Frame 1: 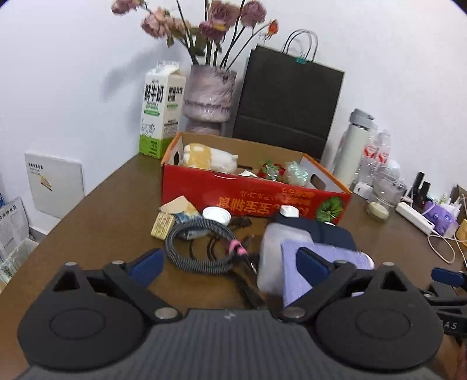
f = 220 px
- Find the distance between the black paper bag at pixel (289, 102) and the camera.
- 21 in
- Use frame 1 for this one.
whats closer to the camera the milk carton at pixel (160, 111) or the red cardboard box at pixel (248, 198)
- the red cardboard box
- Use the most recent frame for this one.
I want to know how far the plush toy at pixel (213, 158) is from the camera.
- 18 in
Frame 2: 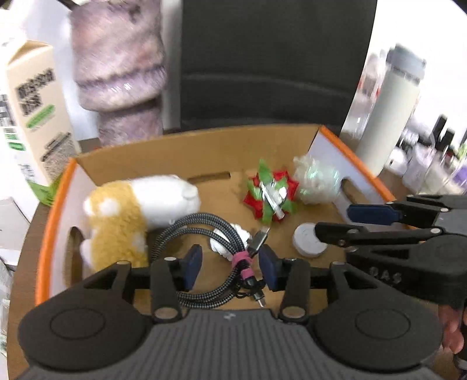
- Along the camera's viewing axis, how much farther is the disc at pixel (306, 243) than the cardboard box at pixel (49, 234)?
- 4 in
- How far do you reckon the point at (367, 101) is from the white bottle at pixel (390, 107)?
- 6 in
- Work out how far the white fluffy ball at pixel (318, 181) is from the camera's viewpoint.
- 9 in
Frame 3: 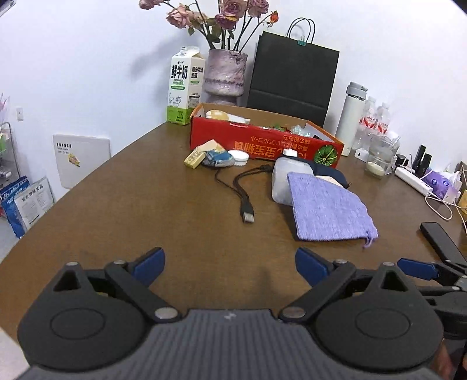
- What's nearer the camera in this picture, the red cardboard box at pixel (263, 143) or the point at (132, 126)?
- the red cardboard box at pixel (263, 143)
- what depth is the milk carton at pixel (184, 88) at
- 21 in
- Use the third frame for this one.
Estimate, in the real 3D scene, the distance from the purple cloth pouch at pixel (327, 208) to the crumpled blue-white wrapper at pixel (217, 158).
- 8 in
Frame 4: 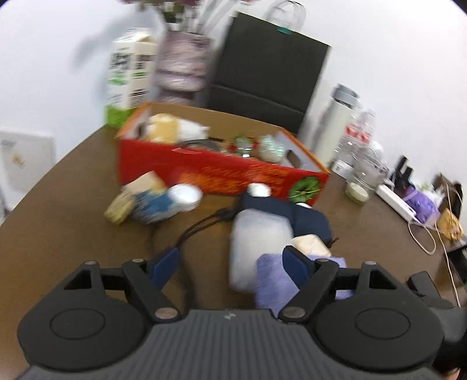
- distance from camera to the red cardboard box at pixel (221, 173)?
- 12 in
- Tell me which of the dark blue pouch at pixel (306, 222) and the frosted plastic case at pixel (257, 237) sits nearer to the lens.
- the frosted plastic case
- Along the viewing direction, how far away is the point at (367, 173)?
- 17 in
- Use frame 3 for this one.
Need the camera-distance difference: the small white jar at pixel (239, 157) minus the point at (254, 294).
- 9 in
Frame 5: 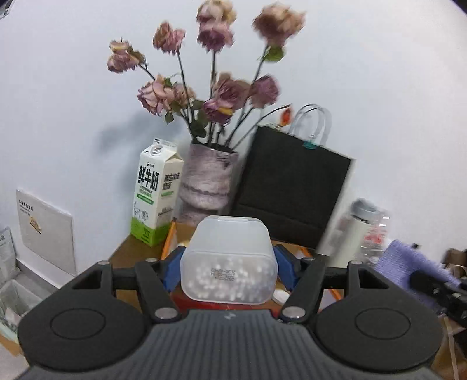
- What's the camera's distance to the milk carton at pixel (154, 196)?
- 17 in
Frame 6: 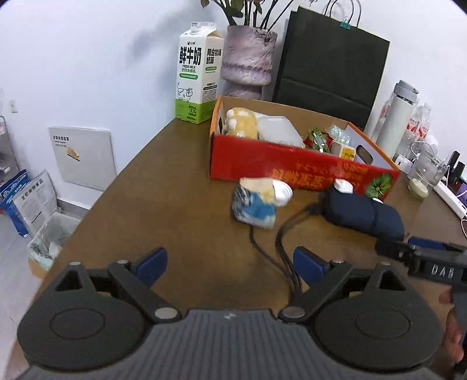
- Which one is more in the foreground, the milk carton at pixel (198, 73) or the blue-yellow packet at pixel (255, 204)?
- the blue-yellow packet
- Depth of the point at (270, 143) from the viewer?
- 11 in
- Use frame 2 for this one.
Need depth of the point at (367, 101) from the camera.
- 15 in
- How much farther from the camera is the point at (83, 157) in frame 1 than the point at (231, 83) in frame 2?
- 18 in
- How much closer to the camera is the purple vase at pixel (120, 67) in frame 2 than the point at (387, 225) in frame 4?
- 9 in
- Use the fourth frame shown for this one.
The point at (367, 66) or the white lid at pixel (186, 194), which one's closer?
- the white lid at pixel (186, 194)
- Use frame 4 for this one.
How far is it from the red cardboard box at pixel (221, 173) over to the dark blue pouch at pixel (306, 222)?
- 5 in
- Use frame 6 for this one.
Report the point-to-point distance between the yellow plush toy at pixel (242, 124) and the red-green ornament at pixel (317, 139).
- 7 in
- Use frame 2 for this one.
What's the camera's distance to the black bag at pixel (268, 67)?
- 9 in
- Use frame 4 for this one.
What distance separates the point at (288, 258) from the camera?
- 5 in
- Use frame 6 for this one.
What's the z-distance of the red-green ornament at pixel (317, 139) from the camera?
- 17 in
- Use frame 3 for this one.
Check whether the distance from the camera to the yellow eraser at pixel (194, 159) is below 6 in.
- no
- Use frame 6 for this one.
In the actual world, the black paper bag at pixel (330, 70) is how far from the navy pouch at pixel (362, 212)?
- 15 in
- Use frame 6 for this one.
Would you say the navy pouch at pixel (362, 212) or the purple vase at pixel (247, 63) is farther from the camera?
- the purple vase
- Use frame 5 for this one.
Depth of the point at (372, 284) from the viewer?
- 3 in
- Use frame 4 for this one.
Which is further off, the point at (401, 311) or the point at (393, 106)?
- the point at (393, 106)
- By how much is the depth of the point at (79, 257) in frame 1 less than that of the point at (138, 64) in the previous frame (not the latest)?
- 7 in
